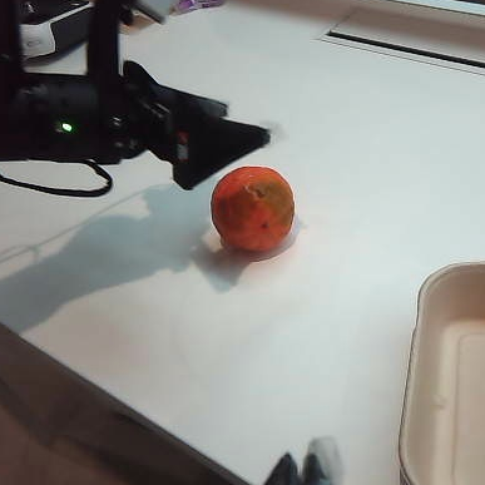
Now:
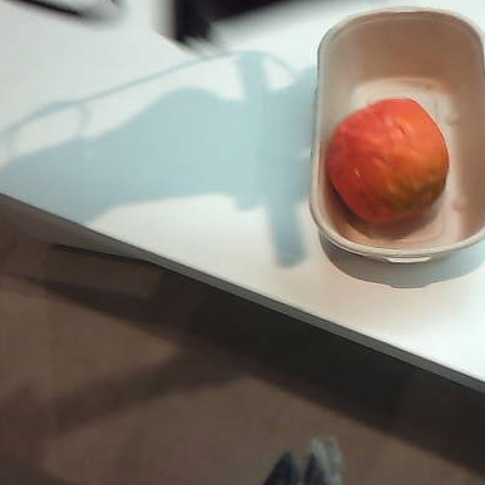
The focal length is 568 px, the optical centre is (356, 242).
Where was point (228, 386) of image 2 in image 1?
out of view
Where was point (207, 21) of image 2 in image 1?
moved
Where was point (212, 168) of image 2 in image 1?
[302, 389]
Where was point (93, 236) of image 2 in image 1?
[178, 443]
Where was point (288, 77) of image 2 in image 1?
[384, 307]
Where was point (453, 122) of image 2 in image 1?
out of view
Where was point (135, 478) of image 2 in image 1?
out of view
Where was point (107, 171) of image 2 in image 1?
[204, 378]
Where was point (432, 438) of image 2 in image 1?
out of view
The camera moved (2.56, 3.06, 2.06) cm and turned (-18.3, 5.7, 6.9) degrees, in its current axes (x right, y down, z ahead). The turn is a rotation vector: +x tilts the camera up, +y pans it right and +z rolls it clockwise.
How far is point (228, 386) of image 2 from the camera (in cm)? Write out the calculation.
Same point in image 1: out of view, so can't triangulate
Depth by eye ≈ 105.1 cm
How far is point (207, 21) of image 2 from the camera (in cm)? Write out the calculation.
Same point in image 1: it moved, so can't triangulate
Depth by eye ≈ 20.5 cm
